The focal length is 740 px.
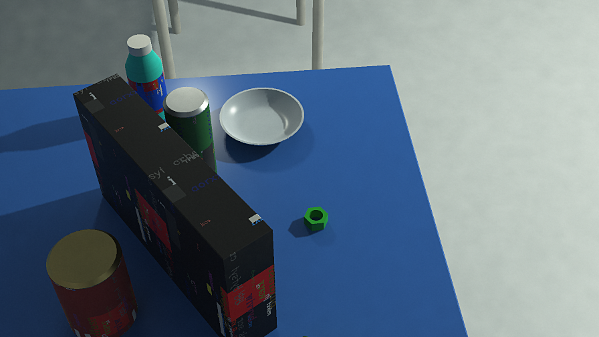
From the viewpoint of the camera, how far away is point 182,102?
0.861 m

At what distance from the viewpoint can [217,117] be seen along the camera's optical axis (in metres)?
1.041

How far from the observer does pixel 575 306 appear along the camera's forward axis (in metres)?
1.596

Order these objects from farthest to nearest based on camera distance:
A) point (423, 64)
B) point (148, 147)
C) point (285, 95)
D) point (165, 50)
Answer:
point (423, 64)
point (165, 50)
point (285, 95)
point (148, 147)

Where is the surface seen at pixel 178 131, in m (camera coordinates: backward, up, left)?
(-0.868, 0.043, 0.141)

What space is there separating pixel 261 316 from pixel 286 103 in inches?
14.37

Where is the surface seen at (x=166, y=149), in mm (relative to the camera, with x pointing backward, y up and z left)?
(-756, 19, 135)

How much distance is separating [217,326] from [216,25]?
1.632 m

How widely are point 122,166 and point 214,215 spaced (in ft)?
0.500

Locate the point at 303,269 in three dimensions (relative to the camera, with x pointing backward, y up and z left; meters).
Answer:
(-0.863, -0.117, -0.004)

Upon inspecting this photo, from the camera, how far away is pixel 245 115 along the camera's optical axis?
1038 mm

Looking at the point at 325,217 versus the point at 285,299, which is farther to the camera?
the point at 325,217

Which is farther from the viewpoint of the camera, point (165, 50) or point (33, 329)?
point (165, 50)

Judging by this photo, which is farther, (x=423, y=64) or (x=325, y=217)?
(x=423, y=64)

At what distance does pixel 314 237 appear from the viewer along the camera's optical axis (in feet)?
2.937

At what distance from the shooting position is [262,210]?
3.034ft

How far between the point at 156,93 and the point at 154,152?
26.4cm

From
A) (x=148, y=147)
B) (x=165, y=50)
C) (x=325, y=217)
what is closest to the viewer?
(x=148, y=147)

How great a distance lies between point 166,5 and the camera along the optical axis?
7.752 ft

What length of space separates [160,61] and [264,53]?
1.228 meters

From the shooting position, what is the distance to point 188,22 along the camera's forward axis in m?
2.301

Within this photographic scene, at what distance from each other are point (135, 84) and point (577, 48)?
64.03 inches

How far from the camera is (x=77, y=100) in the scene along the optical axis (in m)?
0.814
